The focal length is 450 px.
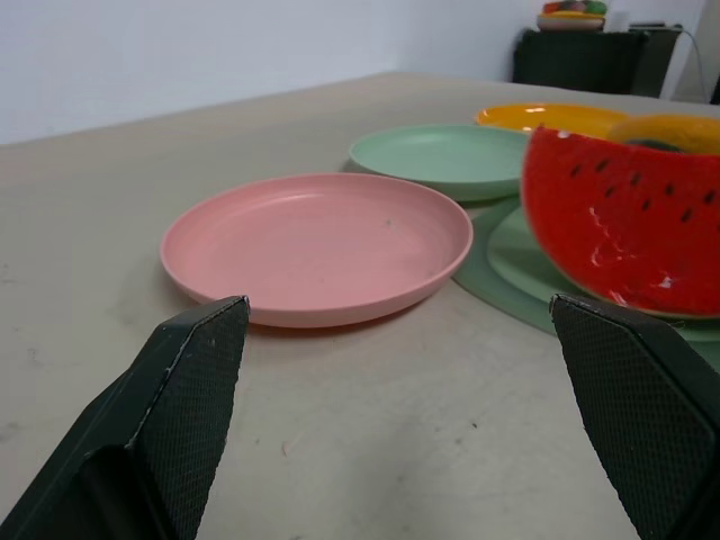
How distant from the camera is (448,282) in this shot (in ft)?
0.858

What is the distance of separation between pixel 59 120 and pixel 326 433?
2.120ft

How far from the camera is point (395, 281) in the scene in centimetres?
26.1

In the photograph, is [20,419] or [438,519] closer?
[438,519]

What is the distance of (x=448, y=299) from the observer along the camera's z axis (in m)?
0.247

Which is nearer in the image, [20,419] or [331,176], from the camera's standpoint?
[20,419]

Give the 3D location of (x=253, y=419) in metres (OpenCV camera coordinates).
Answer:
(-0.043, 0.060, 0.179)

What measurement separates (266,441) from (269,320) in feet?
0.205

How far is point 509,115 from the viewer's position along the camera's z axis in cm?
54.8

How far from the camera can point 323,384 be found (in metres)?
0.195

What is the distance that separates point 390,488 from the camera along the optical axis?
0.496 ft

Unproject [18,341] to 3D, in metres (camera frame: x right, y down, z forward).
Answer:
(-0.176, 0.036, 0.224)

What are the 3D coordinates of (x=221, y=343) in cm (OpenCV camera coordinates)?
(-2.8, 1.4, 8.7)

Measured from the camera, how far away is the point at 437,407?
0.594ft

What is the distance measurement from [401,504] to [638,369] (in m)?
0.103

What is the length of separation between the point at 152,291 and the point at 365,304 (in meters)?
0.133

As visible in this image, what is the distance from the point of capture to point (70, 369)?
206mm

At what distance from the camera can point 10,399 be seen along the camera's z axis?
191 mm

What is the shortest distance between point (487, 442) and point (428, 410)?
0.086 ft

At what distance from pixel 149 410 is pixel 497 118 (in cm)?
56.3

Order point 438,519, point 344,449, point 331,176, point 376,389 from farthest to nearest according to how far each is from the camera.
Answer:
point 331,176 → point 376,389 → point 344,449 → point 438,519

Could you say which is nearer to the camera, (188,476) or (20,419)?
(188,476)

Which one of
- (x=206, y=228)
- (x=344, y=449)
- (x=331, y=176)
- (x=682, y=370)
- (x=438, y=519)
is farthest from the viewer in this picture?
(x=331, y=176)
